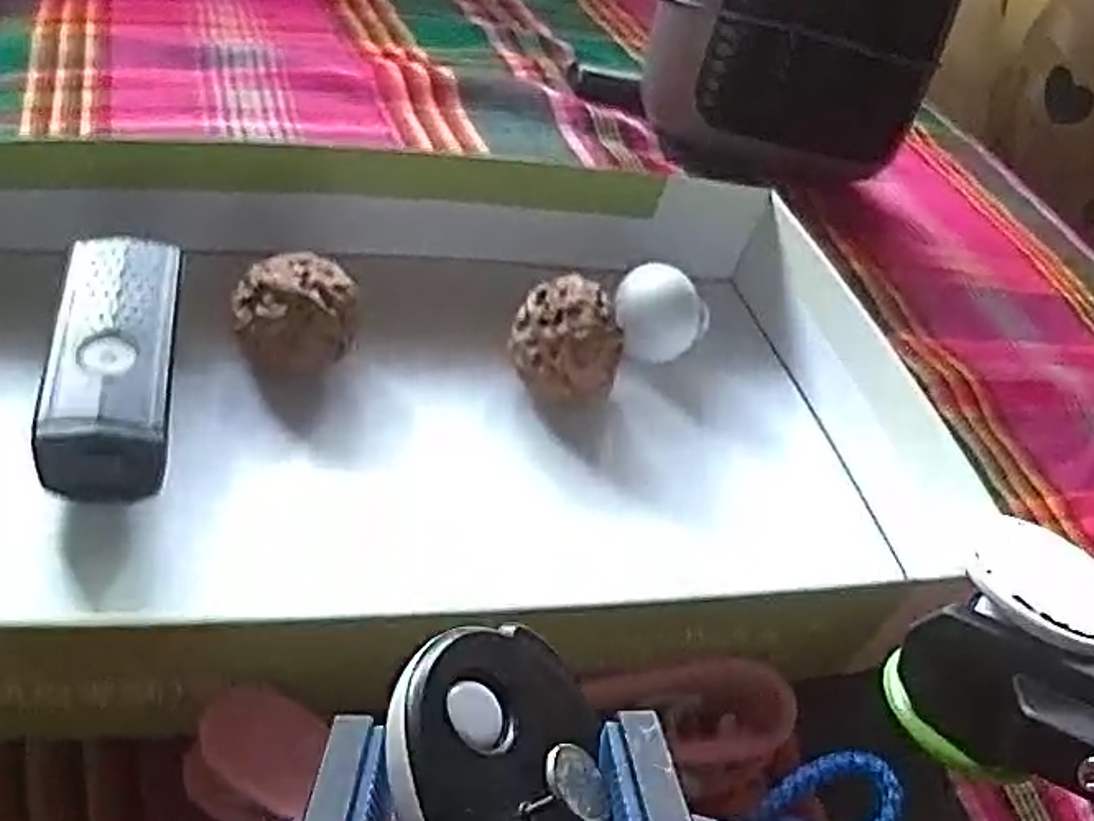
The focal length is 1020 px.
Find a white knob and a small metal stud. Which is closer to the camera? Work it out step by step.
White knob: at (660, 308), depth ≈ 25.8 cm
Small metal stud: at (578, 782), depth ≈ 11.8 cm
Depths: 11.8 < 25.8
Answer: small metal stud
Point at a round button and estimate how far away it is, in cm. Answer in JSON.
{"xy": [106, 357], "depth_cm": 19.4}
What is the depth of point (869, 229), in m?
0.38
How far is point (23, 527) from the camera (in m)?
0.19
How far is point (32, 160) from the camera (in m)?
0.23
